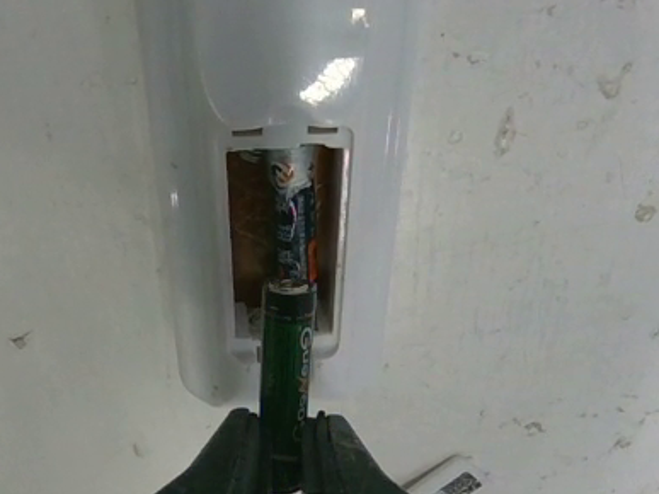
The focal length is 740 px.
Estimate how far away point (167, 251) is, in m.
0.170
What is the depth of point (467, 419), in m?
0.223
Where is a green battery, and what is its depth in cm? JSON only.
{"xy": [286, 334], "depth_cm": 13.1}
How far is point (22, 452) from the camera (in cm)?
21.2
